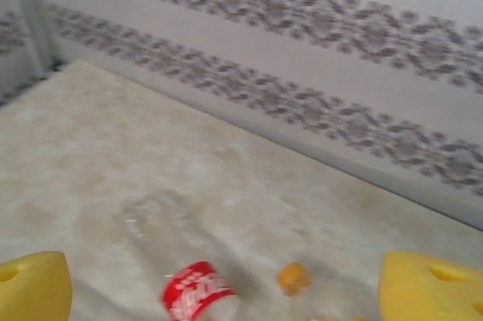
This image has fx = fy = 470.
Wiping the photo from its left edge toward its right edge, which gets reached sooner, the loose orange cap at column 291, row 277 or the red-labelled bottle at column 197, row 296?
The red-labelled bottle
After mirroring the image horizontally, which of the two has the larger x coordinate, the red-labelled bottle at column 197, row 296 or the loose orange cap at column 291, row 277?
The red-labelled bottle
